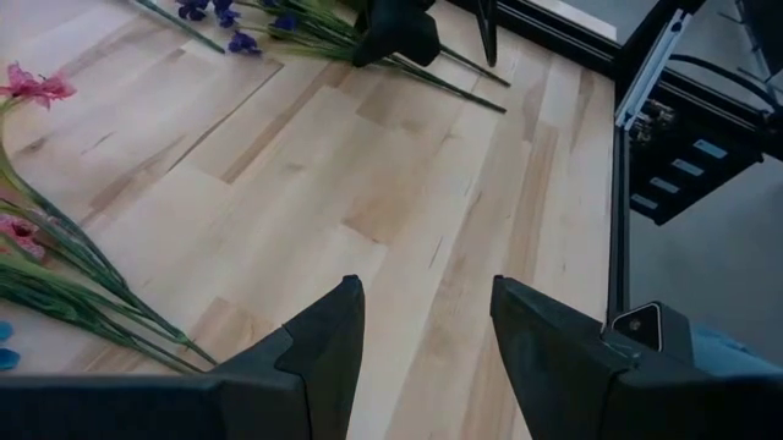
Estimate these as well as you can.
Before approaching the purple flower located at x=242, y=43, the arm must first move 16.3 cm left and 9.1 cm up.
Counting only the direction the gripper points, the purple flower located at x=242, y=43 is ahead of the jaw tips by 33.3 cm.
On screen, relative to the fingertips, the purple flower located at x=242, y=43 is higher.
